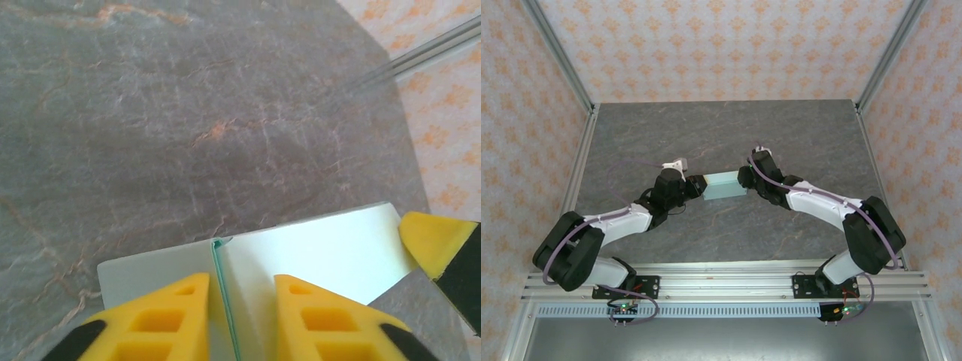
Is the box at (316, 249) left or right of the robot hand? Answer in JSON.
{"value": "right"}
